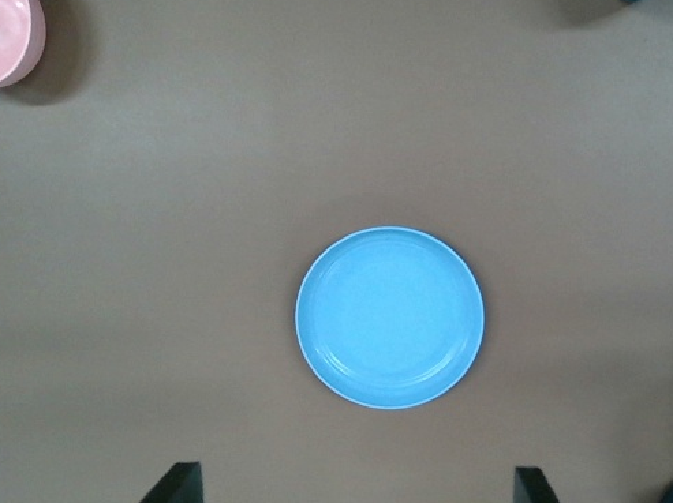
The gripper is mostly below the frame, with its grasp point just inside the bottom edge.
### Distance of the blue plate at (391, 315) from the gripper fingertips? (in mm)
Roughly 412 millimetres.

